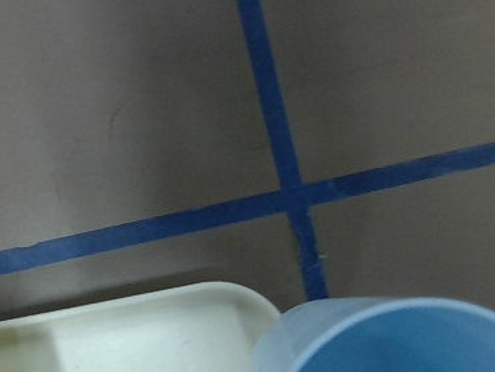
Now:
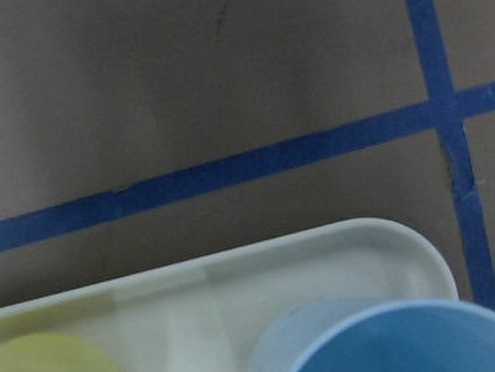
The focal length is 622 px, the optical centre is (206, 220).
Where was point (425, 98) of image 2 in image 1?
[278, 188]
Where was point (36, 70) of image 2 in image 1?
out of view
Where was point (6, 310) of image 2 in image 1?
out of view
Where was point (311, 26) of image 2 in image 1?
[187, 127]
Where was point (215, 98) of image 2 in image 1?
[107, 180]
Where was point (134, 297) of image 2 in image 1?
[34, 333]
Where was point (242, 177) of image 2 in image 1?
[126, 242]
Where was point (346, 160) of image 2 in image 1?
[212, 233]
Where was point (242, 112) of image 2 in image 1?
[129, 191]
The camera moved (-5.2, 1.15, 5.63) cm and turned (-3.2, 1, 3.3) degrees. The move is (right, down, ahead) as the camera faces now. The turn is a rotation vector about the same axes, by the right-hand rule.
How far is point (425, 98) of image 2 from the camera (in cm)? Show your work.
Match in image 1: (278, 188)
Lens distortion: small
Without the rotation = (278, 188) rotated by (3.2, -1, -3.3) degrees = (264, 149)
Disparity in x = 264 − 425 = -161 px
Pixels from centre = 264 − 206 = 58 px
Depth = (focal length × move right − pixels from centre × move ahead) / disparity = (622 × (-5.2) − 58 × 5.63) / (-161) = (-3234.4 − 326.54) / (-161) = -3560.94 / (-161) = 22.1 cm
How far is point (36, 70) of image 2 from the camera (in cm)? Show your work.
Match in image 1: out of view, so can't triangulate
Depth ≈ 20.5 cm
